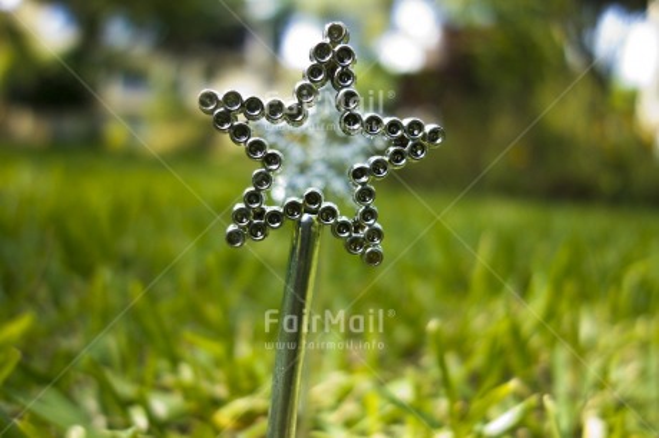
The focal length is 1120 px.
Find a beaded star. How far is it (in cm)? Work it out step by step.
Location: (348, 123)
Edge pixels: (214, 123), (437, 146)
Span in pixels = sqrt((437 - 214)^2 + (146 - 123)^2) = 224 px
Real span ≈ 6.8 cm
Depth = focal length * real span / span in pixels = 1120 * 6.8 / 224 = 34.0 cm
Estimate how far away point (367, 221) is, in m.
0.346
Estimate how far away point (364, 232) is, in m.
0.347
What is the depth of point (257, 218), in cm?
34.1
